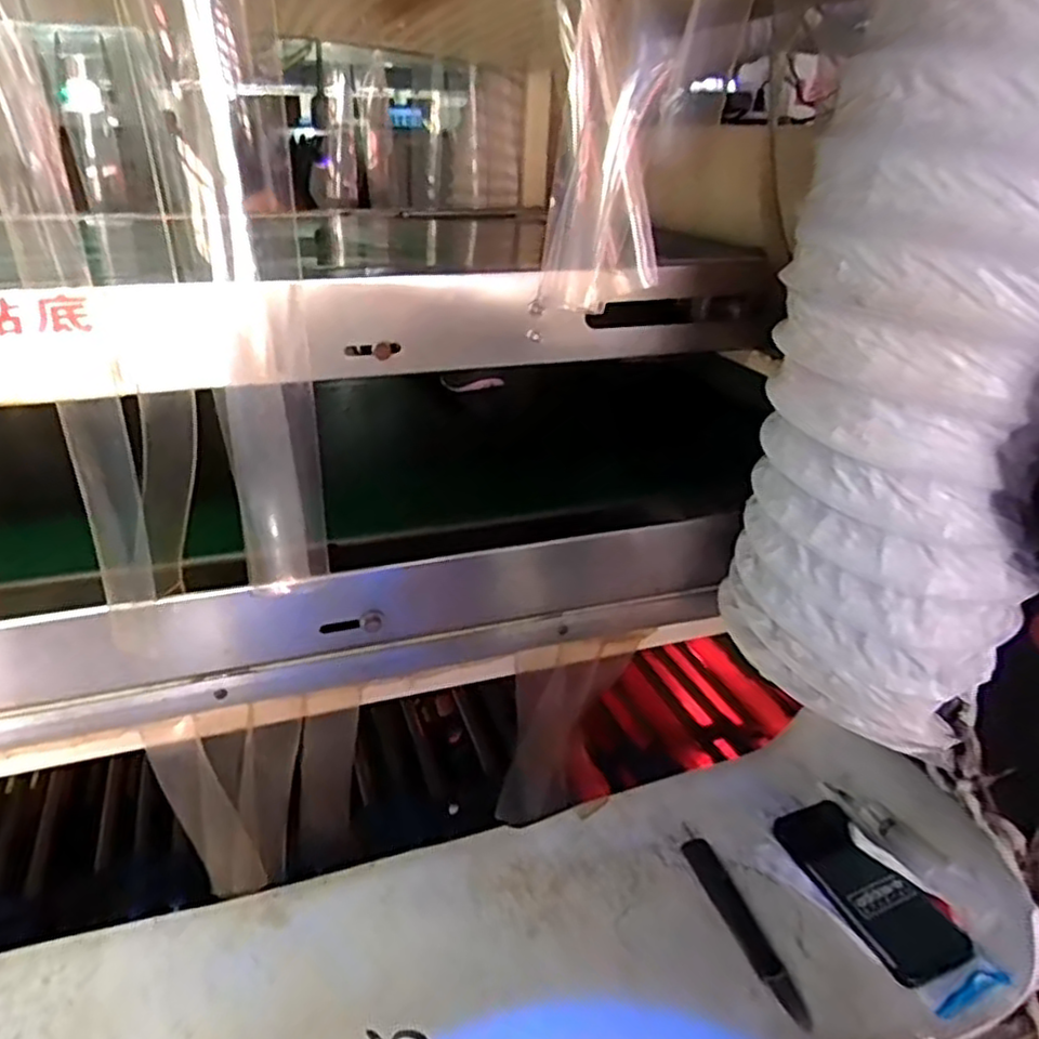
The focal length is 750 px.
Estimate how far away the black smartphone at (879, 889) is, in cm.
69.6
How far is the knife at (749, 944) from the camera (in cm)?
68.0
